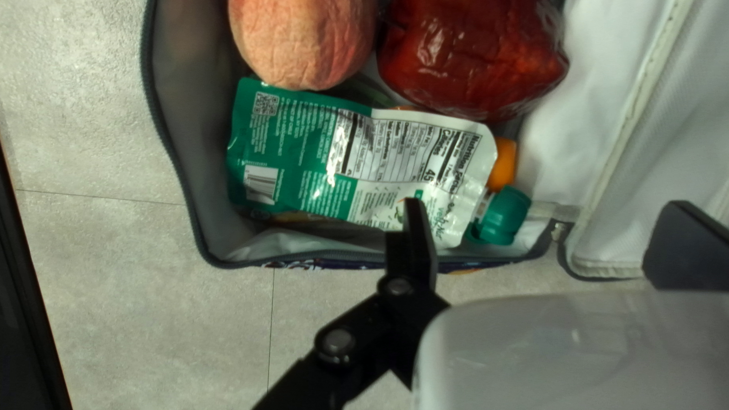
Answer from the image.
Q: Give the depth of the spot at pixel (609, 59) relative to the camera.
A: Around 0.204 m.
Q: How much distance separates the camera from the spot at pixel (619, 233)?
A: Around 0.280 m.
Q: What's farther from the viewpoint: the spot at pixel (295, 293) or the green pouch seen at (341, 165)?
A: The spot at pixel (295, 293).
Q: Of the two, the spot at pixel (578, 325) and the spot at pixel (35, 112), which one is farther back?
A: The spot at pixel (35, 112).
